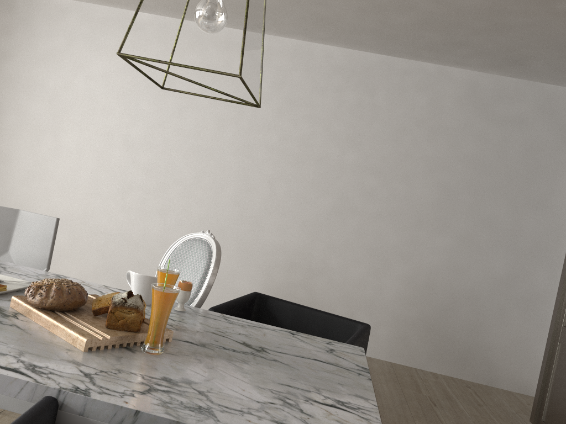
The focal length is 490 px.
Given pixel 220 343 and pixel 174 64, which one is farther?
pixel 220 343

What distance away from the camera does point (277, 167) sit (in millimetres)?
3983

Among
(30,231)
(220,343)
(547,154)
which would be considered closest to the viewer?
(220,343)

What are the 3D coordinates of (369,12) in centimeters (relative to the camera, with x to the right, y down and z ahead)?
(57, -130, 321)

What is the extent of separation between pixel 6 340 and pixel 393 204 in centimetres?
319

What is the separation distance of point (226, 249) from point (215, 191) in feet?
1.57

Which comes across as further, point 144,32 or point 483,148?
point 144,32

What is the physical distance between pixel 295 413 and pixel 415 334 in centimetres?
305

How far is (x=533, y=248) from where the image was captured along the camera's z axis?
376 cm

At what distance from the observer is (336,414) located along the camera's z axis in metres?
1.06

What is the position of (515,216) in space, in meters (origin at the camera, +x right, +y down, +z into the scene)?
(1.79, 0.04, 3.78)

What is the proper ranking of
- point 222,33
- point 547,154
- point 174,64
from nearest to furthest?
point 174,64
point 547,154
point 222,33

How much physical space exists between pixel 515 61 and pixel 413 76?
74cm

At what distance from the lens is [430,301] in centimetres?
383

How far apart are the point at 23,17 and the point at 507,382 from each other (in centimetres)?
499

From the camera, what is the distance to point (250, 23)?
1.19 meters

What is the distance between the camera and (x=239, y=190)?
4.01 meters

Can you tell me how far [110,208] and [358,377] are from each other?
3271mm

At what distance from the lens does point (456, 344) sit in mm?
3810

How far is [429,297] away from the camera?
12.6 ft

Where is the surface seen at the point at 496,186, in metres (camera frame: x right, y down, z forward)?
(1.65, -0.19, 3.80)

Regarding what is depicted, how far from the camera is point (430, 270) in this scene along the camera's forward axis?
384 cm

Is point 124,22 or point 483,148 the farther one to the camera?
point 124,22
